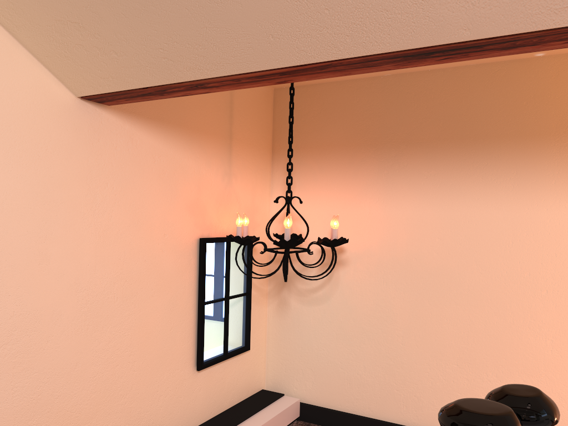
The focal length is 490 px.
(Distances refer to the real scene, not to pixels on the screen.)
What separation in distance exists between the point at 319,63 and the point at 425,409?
6.33 ft

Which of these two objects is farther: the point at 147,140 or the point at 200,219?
the point at 200,219

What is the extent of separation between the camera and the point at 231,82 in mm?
1475

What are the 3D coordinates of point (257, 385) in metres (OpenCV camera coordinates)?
(-0.16, 0.89, 2.88)

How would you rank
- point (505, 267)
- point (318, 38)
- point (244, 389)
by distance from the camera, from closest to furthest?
point (318, 38)
point (505, 267)
point (244, 389)

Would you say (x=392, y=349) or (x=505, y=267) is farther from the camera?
(x=392, y=349)

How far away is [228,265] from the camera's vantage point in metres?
2.51

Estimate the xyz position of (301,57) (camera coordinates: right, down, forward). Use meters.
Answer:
(0.05, -0.45, 1.27)

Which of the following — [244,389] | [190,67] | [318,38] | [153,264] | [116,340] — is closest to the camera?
[318,38]

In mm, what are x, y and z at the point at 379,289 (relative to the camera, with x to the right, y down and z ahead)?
(501, 301, 2589)

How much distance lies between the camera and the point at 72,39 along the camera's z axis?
145 cm

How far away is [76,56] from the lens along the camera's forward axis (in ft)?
4.97

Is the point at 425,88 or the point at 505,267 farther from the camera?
the point at 425,88

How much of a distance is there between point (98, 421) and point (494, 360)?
177cm

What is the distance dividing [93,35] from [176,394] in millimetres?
1555

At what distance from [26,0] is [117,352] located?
4.10 feet

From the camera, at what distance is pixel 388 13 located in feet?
3.59

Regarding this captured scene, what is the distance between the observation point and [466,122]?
2.37 metres

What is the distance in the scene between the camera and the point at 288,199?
228 centimetres

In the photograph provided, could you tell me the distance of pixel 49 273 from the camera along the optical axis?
1.64 meters

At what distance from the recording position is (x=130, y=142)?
1.93 metres

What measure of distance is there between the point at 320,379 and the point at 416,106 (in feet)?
5.16

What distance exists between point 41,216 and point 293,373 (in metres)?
1.75
